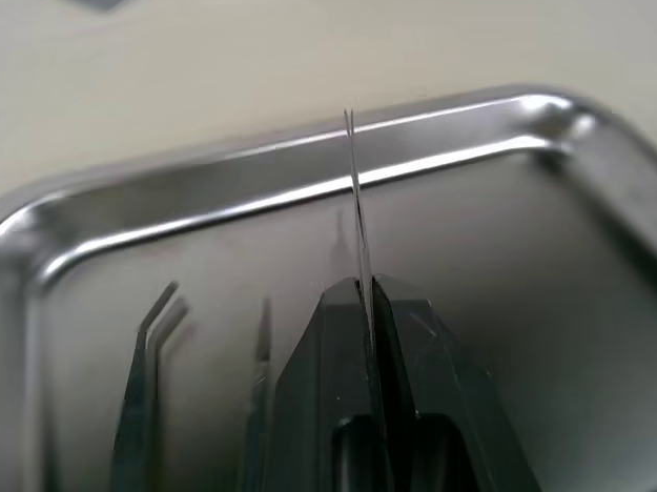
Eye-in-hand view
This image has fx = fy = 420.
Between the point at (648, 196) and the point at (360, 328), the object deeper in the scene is the point at (648, 196).
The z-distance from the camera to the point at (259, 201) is 176 millimetres.
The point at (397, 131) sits 185 millimetres from the camera.
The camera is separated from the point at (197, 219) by 170 millimetres.
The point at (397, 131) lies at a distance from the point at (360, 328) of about 132 millimetres.
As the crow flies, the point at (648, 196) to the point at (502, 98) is 79 millimetres.
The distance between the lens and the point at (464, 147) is 201 millimetres.
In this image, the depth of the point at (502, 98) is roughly 189 millimetres.
